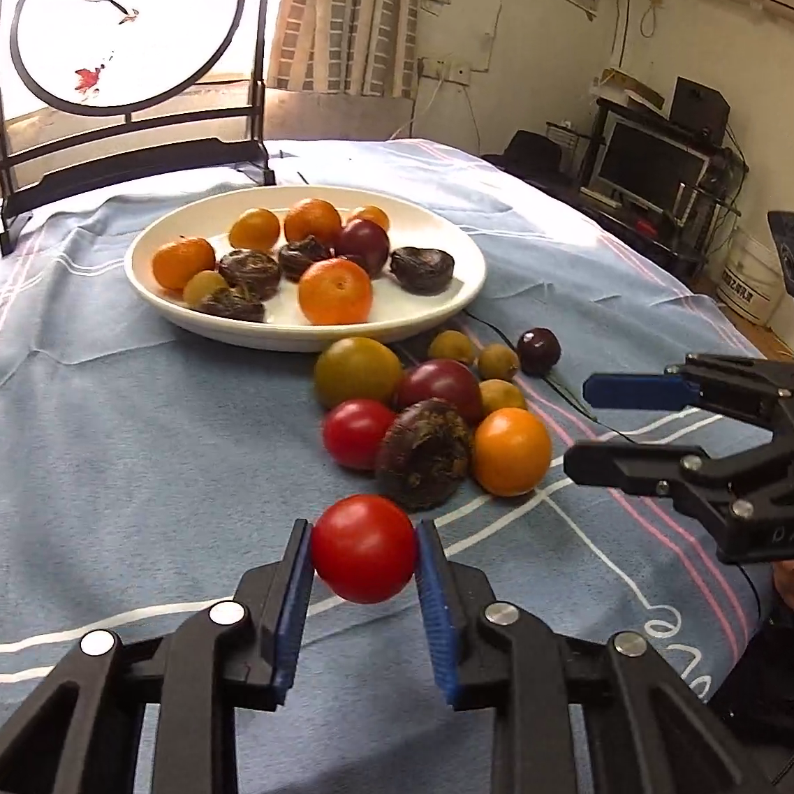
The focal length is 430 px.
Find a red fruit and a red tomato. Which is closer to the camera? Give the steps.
Red fruit: at (446, 380), depth ≈ 18.7 cm
Red tomato: at (365, 547), depth ≈ 10.6 cm
Depths: 10.6 < 18.7
Closer: red tomato
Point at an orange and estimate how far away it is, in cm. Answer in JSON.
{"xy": [512, 449], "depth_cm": 16.7}
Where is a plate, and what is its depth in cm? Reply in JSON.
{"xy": [264, 335], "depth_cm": 19.9}
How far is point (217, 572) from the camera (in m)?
0.145
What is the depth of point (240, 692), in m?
0.064
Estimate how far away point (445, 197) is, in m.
0.507
